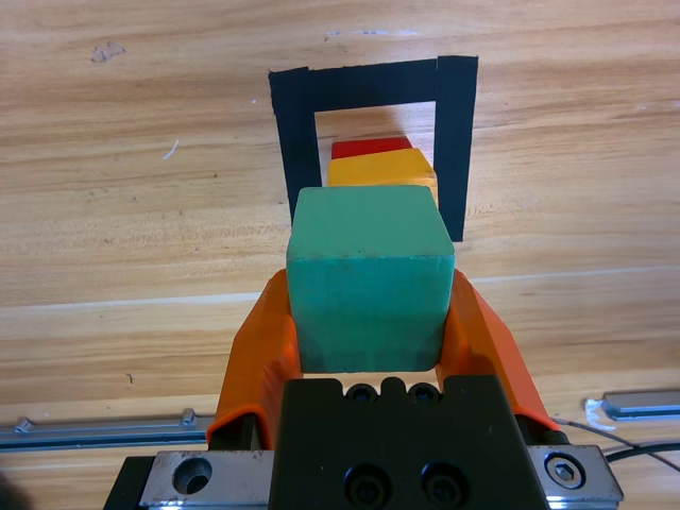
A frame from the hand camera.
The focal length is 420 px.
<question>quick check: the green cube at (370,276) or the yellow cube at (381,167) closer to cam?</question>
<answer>green cube</answer>
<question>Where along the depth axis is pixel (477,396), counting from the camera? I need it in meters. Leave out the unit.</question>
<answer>0.076</answer>
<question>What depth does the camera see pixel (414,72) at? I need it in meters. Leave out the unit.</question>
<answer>0.205</answer>
